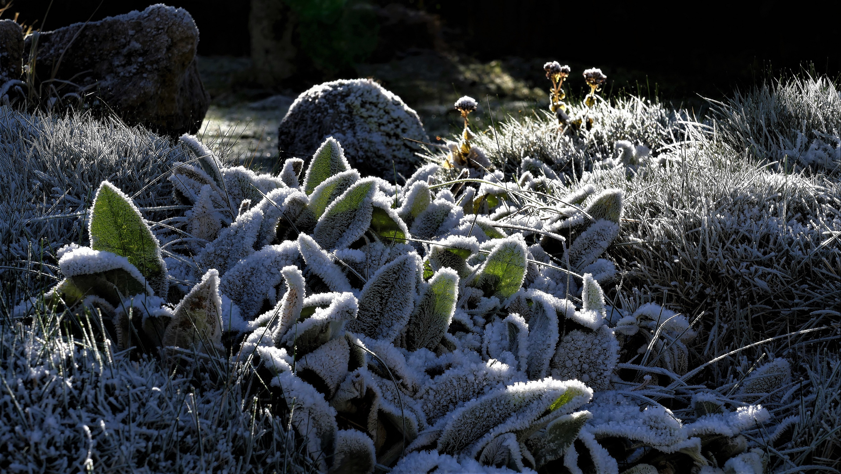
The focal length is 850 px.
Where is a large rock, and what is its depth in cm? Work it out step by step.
Location: (133, 66)
Opposite edges: (29, 35), (207, 92)
Apparent span = sqrt((207 - 29)**2 + (92 - 35)**2) = 187 px
Physical span ~ 29.0 cm
Distance = focal length * physical span / apparent span = 850 * 29.0 / 187 = 131.8 cm
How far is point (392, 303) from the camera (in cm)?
66.7
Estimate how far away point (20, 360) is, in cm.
55.3
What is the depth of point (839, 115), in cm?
105.1
